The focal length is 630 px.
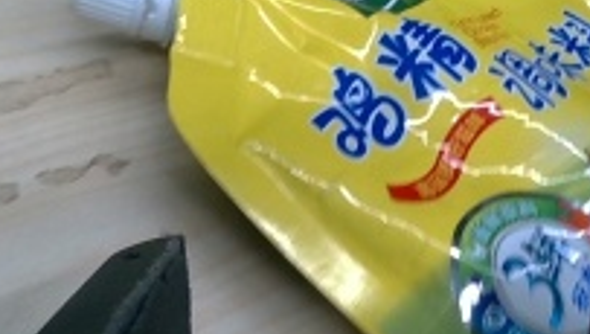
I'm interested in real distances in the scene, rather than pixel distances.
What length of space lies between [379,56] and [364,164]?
0.030 meters

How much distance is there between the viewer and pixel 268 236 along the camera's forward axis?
0.131 m

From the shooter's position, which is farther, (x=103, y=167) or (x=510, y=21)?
(x=510, y=21)

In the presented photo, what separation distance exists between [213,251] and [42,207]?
0.037 m

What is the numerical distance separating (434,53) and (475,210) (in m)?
0.043

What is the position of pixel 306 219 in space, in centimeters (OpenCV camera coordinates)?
(0.3, 1.1, 13.1)

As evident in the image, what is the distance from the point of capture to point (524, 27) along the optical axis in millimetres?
172

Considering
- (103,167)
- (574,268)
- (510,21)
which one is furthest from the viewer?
(510,21)

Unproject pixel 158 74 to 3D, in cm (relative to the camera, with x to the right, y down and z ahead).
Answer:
(-3.3, -2.3, 16.3)

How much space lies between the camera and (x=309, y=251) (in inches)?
5.07

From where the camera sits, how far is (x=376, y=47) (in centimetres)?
15.4

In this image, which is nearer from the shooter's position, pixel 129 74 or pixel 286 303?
pixel 286 303

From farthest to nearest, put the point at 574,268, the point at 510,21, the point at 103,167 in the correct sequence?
the point at 510,21 > the point at 103,167 > the point at 574,268

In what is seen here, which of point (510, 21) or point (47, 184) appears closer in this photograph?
point (47, 184)

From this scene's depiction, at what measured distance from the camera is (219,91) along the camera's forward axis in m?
0.142

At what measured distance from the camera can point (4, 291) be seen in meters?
0.128

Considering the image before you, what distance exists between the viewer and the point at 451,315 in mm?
122

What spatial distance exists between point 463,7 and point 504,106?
0.038 m

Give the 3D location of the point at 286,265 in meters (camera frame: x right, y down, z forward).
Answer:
(-0.002, 0.023, 0.142)

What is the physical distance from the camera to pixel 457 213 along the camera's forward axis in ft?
0.434

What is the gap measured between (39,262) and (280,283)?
0.165ft

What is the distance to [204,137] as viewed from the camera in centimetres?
13.7

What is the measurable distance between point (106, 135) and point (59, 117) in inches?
0.44
